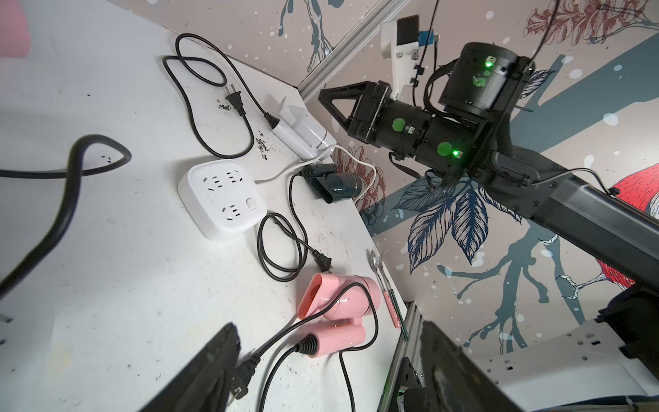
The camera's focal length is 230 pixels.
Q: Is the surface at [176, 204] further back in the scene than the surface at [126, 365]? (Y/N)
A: Y.
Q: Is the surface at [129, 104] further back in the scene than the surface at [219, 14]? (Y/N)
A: N.
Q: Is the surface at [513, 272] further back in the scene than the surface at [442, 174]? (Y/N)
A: Y.
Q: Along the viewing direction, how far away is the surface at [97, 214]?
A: Close to 21.8 cm.
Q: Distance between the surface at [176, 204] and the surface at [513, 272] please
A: My estimate is 71.9 cm.
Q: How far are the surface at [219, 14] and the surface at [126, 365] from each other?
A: It comes to 54.7 cm.
